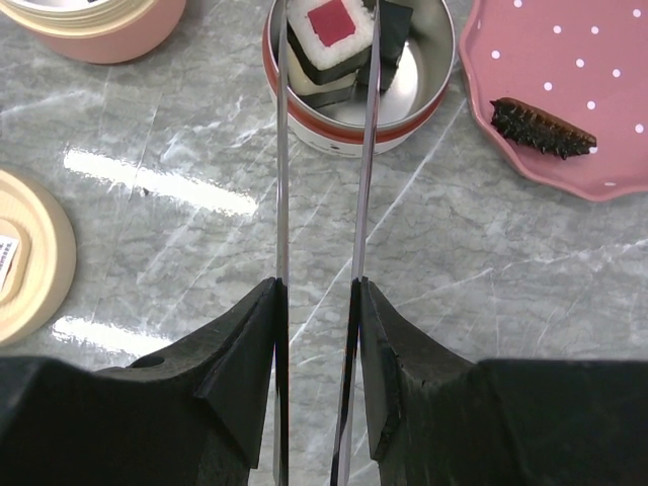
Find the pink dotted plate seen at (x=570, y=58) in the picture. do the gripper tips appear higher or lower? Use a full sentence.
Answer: The gripper tips are lower in the picture.
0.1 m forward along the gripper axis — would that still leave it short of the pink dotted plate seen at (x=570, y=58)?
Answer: yes
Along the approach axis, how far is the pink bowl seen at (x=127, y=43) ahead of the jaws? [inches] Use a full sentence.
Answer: The axial distance from the jaws to the pink bowl seen at (x=127, y=43) is 6.6 in.
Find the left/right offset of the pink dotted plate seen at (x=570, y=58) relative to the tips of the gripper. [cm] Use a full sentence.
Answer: I need to move sideways to line up with the pink dotted plate seen at (x=570, y=58), and the move is 17.9 cm right.
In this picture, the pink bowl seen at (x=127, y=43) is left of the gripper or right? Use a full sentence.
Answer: In this image, the pink bowl seen at (x=127, y=43) sits on the gripper's left.
